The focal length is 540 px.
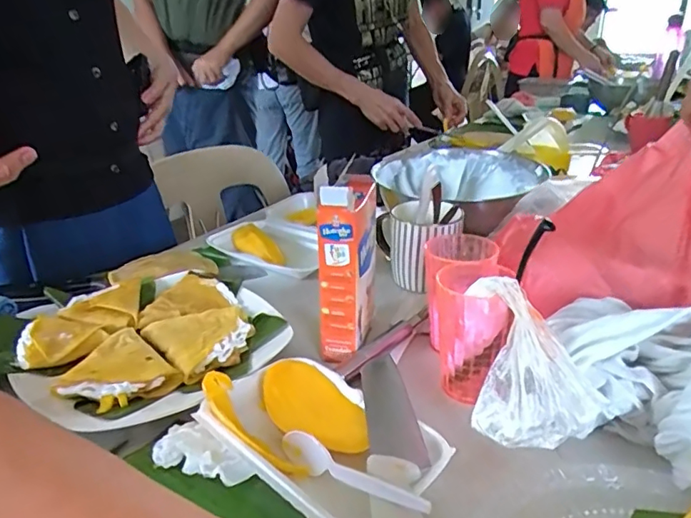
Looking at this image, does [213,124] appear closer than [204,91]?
No

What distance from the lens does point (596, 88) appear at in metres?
1.665

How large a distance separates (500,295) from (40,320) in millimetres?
429

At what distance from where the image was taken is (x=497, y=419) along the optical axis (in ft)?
1.210

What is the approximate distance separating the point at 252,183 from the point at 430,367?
0.877 meters

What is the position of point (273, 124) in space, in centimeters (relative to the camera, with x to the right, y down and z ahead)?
(-34.7, -65.2, 262.3)

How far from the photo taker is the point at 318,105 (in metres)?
1.374

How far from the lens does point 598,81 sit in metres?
1.661

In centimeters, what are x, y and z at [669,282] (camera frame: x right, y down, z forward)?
(26.3, 1.9, 43.9)

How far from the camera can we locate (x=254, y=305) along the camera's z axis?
58.6 centimetres

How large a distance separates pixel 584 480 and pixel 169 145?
1.656 meters

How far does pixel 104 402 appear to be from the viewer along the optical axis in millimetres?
438

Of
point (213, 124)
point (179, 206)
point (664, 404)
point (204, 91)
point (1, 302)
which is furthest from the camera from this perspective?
point (213, 124)

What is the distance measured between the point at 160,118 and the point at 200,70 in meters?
0.715

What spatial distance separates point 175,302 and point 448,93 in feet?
3.363

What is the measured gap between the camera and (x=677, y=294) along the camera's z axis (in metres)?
0.434

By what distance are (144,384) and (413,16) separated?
1.218 meters

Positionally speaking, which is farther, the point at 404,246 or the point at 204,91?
the point at 204,91

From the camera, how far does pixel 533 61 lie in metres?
2.466

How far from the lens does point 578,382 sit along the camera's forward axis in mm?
371

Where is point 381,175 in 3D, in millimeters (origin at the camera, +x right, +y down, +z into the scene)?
(55, -129, 832)

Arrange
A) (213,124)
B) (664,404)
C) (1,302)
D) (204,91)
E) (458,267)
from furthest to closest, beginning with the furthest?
(213,124)
(204,91)
(1,302)
(458,267)
(664,404)

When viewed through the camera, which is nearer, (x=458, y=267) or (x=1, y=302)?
(x=458, y=267)
